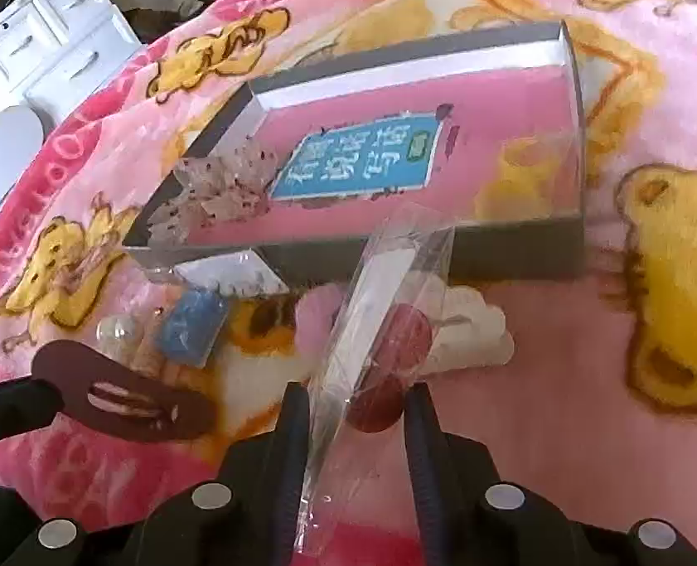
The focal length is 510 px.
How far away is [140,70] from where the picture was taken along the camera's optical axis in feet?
2.155

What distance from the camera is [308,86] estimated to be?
452mm

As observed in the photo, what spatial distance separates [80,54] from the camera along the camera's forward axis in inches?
53.11

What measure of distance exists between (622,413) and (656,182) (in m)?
0.142

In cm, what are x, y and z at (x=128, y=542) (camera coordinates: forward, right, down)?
(7.2, -3.7, 4.3)

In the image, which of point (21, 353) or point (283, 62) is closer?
point (21, 353)

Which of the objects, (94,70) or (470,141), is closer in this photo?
(470,141)

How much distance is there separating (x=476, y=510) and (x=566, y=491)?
115 millimetres

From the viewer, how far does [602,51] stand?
1.087 ft

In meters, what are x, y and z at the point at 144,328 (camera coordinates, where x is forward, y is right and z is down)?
(0.316, -0.134, 0.030)

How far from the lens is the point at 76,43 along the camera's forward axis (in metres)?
1.334

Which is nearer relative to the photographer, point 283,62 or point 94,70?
point 283,62

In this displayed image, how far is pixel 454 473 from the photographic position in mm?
88

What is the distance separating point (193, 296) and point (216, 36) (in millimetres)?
547

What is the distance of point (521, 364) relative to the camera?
0.699ft

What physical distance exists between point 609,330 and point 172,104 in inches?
22.56

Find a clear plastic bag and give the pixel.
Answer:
(378,326)

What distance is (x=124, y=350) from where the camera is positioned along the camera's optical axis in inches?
11.87
